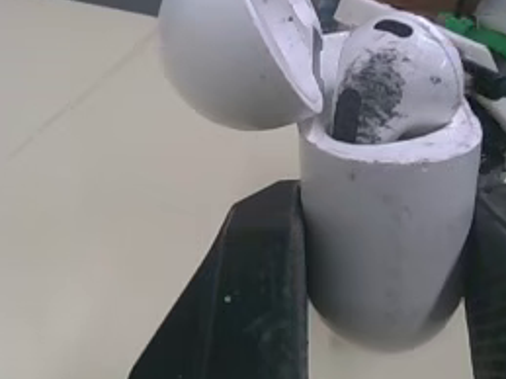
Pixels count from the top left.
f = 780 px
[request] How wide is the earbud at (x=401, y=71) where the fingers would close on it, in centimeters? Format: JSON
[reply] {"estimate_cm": 1.3}
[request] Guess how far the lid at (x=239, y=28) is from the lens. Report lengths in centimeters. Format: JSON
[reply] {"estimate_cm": 8.1}
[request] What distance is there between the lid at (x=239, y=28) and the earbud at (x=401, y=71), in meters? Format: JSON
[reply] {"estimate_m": 0.018}
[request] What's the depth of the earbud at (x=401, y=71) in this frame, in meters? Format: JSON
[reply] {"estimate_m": 0.082}
